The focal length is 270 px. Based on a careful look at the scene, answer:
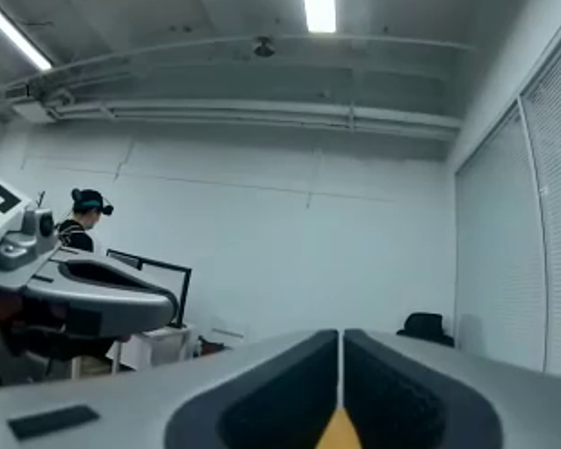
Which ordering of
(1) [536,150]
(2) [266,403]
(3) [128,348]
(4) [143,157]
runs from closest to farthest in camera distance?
(2) [266,403]
(1) [536,150]
(3) [128,348]
(4) [143,157]

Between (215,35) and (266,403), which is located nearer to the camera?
(266,403)

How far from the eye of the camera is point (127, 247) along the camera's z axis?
3050 millimetres

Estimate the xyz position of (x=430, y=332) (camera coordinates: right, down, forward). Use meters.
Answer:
(1.162, 0.902, 1.919)

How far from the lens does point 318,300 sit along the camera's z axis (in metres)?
2.396

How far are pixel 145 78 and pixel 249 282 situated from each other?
10.086 feet

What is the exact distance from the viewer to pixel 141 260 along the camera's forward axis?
211.5 centimetres

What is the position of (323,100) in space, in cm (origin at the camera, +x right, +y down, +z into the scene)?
(42.0, -129.0, 261.9)

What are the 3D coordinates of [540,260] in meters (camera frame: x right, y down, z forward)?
(1.149, 0.196, 0.892)

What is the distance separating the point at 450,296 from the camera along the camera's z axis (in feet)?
6.796

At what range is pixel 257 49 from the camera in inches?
72.21

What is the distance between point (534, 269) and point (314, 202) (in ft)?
6.379

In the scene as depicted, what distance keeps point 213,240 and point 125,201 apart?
54.83 inches

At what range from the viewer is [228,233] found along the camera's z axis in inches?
109.42

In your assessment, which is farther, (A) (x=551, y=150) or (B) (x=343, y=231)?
(B) (x=343, y=231)

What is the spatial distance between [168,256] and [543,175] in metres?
3.157

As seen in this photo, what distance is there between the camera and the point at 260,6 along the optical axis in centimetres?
233.8

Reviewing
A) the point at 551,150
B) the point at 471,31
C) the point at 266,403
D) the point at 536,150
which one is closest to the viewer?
the point at 266,403

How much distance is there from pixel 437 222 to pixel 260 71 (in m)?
2.621

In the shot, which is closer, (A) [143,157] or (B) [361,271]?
(B) [361,271]

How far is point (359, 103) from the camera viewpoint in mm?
2607

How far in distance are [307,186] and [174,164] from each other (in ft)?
5.464

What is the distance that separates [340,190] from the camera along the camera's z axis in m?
2.600
